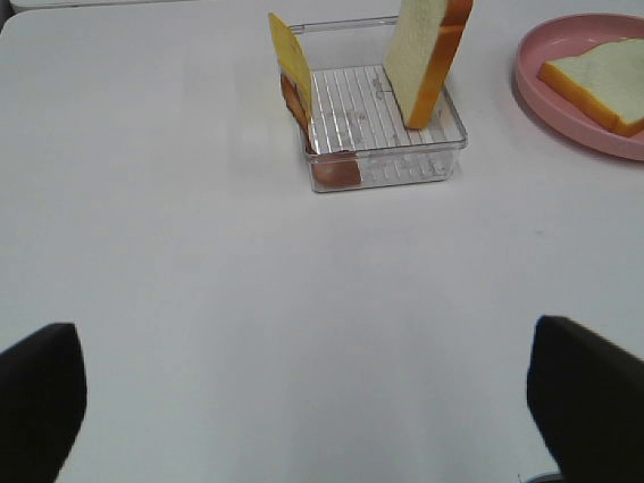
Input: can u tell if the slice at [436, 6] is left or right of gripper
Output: right
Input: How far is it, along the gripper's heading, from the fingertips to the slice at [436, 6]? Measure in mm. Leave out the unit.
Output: 392
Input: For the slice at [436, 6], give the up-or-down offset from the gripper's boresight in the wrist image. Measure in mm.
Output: 66 up
